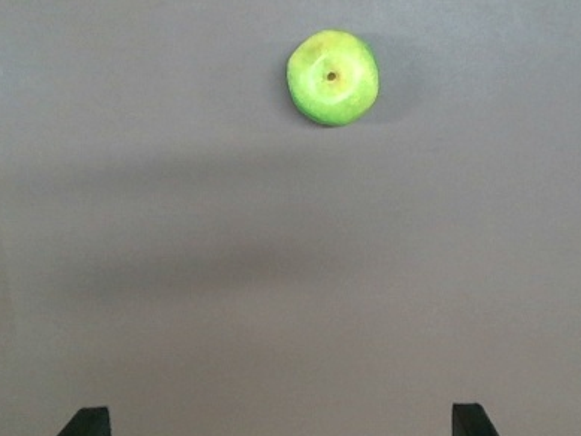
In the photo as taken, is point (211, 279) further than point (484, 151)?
Yes

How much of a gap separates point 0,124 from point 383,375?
1.504 ft

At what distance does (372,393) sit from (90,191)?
14.01 inches

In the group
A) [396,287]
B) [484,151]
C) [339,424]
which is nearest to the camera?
[484,151]

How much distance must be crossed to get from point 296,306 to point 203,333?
0.10 metres

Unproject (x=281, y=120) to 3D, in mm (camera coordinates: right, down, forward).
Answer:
(-8, -93, 550)

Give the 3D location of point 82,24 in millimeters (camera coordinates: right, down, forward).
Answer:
(-193, -180, 543)

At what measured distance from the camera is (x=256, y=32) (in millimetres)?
533

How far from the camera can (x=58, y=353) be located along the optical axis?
0.63 m

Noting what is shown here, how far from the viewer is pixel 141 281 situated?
600 millimetres

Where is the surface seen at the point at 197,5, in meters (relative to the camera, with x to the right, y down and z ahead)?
(-0.085, -0.196, 0.531)

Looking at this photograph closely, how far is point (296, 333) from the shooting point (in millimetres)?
601

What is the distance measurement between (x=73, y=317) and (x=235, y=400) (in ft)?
0.62

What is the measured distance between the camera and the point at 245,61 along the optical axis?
0.54 m

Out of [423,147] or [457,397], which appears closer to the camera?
[423,147]

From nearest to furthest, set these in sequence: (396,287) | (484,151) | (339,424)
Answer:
(484,151), (396,287), (339,424)

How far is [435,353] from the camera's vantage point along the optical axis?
59.5 cm

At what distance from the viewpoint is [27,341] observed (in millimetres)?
625

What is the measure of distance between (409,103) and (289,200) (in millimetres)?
149

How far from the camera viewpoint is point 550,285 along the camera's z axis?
0.57 metres

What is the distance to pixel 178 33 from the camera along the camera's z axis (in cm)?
53.8

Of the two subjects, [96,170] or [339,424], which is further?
[339,424]

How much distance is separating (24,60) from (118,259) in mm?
210
